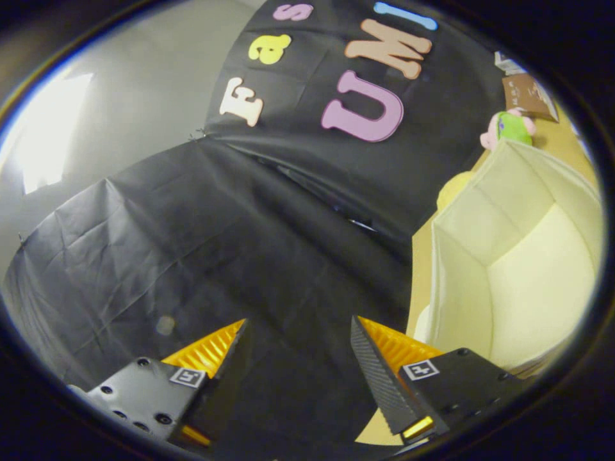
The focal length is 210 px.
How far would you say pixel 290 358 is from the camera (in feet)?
1.547

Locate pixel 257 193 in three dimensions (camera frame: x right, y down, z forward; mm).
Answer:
(-213, -185, 865)

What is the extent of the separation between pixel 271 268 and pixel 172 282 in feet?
1.062

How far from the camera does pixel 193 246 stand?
62.6cm

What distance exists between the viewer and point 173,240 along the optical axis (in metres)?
0.616

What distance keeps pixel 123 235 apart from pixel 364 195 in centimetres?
101.6

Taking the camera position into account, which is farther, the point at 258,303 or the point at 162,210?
the point at 162,210

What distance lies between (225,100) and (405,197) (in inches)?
43.55

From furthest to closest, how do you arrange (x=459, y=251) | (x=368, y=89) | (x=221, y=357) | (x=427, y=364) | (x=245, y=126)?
1. (x=245, y=126)
2. (x=368, y=89)
3. (x=459, y=251)
4. (x=221, y=357)
5. (x=427, y=364)

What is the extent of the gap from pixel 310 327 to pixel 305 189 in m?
0.679

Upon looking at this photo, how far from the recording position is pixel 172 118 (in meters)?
0.884

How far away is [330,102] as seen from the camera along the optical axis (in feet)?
2.358

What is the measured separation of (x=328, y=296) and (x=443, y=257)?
0.474 m

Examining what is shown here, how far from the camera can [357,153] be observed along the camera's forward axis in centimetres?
81.5

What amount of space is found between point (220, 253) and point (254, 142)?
71.0 centimetres

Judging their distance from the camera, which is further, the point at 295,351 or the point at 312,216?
the point at 312,216

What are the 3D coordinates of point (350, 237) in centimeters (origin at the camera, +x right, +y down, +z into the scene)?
(17.7, 3.4, 84.7)

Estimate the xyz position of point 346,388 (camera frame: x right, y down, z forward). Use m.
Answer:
(0.118, 0.520, 0.427)

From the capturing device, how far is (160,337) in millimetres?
400

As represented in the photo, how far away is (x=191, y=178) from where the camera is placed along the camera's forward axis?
821 mm

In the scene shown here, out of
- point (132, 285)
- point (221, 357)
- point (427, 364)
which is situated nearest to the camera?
point (427, 364)

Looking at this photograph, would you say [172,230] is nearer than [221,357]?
No

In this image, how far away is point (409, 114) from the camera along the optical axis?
0.621 metres
